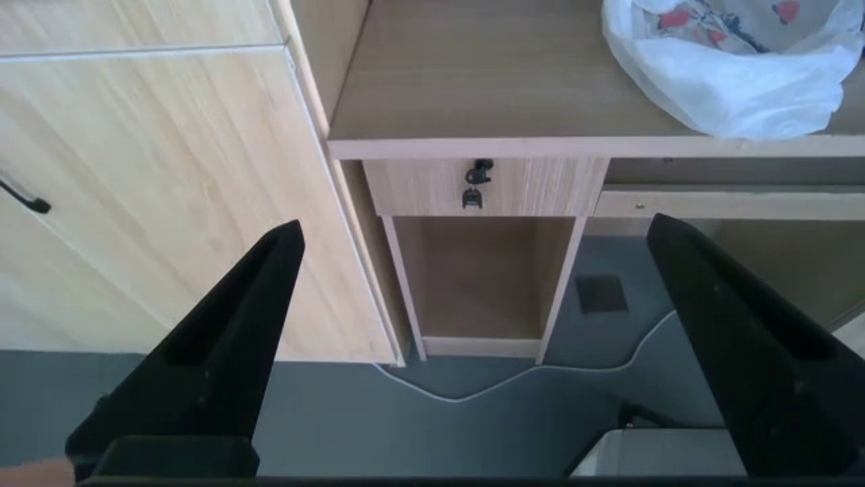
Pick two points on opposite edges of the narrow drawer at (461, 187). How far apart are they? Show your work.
Physical span ≈ 29.4 cm
Edges: (371, 189), (601, 186)
Apparent span = √((601 − 371)² + (189 − 186)²) = 230 px
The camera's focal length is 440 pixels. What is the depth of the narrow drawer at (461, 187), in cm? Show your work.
Distance = focal length × physical span ÷ apparent span = 440 × 29.4 ÷ 230 = 56.2 cm
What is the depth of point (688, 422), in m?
0.969
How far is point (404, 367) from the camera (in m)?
1.068
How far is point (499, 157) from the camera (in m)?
0.518
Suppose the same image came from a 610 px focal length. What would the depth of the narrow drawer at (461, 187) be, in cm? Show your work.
Distance = focal length × physical span ÷ apparent span = 610 × 29.4 ÷ 230 = 78.0 cm
